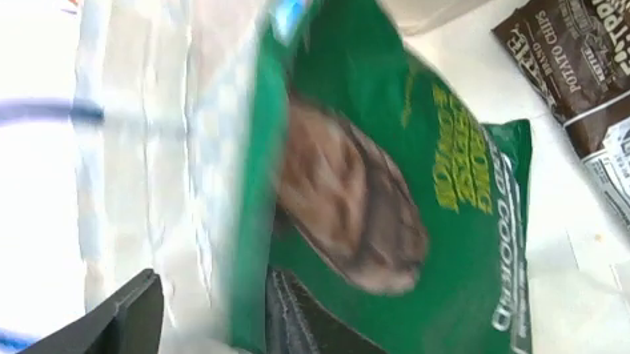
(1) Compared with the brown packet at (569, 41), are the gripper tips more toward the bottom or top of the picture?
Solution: Bottom.
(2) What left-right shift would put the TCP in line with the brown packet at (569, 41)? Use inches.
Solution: 7.7 in to the right.
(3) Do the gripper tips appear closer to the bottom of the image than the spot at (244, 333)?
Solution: No.
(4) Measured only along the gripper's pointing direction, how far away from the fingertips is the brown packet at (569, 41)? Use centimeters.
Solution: 17.7 cm.
